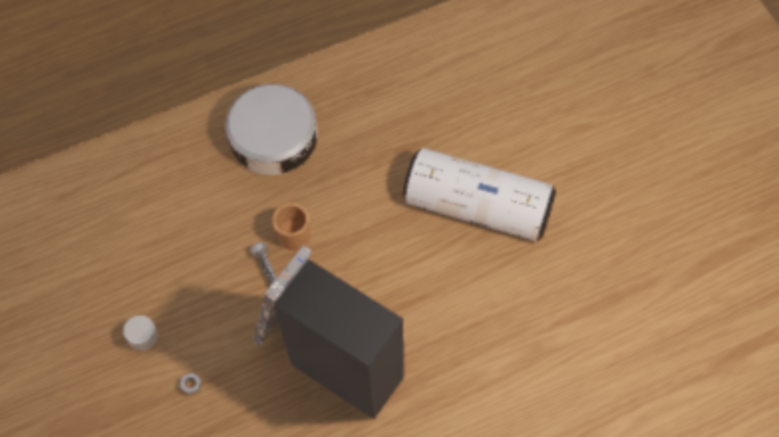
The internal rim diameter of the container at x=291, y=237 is 2.8 cm.
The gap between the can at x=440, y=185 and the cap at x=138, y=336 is 25.2 cm.
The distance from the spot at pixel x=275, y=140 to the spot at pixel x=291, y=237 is 10.1 cm.
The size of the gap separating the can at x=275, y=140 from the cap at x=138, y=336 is 17.5 cm.
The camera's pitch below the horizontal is 64°.
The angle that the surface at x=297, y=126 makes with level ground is 1°.
